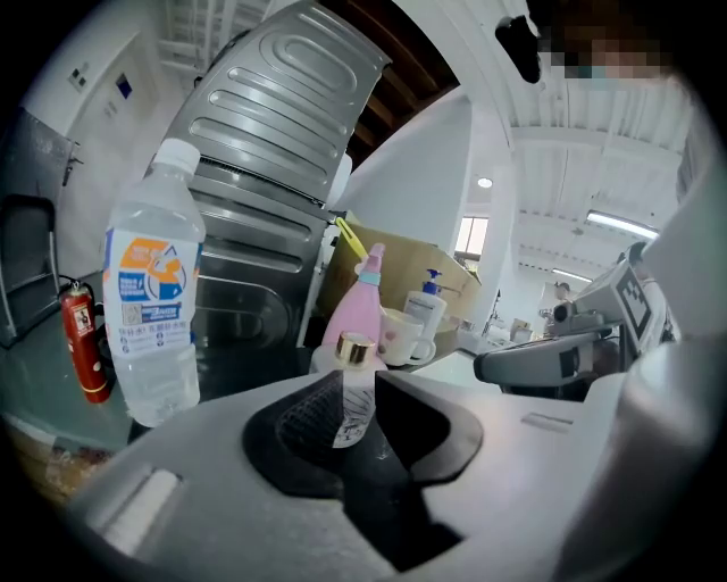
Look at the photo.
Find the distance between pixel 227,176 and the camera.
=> 29.7 cm
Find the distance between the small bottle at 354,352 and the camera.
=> 12.6 cm
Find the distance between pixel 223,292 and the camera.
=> 36.1 cm
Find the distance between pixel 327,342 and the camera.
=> 22.5 cm
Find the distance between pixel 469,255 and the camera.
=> 490.1 cm
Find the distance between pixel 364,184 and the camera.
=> 168.4 cm
